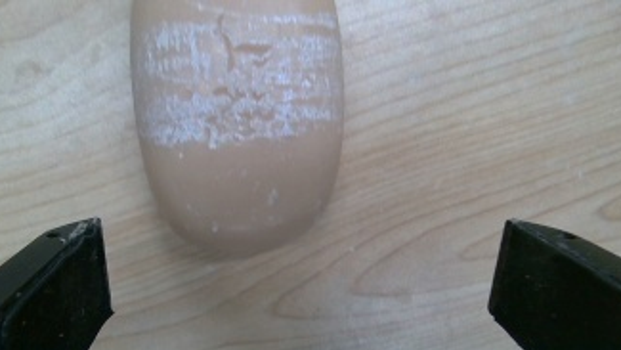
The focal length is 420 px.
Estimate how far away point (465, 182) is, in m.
0.14
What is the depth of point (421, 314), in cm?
14.4
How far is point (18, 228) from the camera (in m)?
0.13
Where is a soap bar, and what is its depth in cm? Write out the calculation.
Pixel: (237, 67)
Edge pixels: (138, 127), (342, 127)
Apparent span = 342 - 138 = 204 px
True span ≈ 5.4 cm
Depth = focal length * true span / apparent span = 420 * 5.4 / 204 = 11.1 cm
